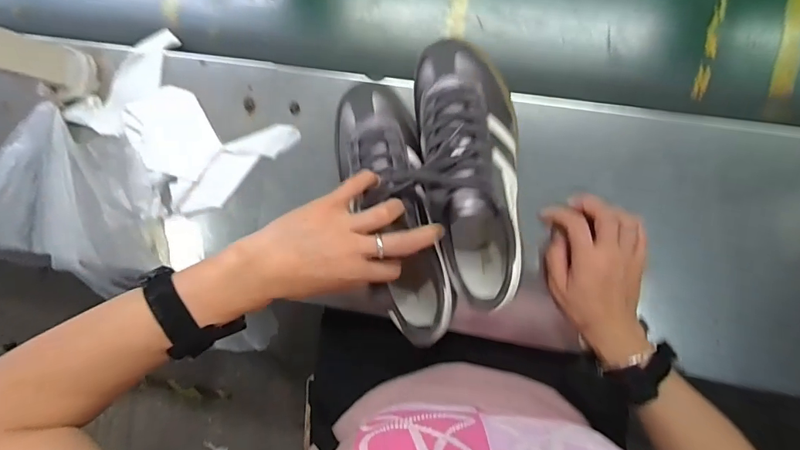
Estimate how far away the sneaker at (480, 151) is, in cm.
43.3
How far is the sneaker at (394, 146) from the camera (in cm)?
45.6
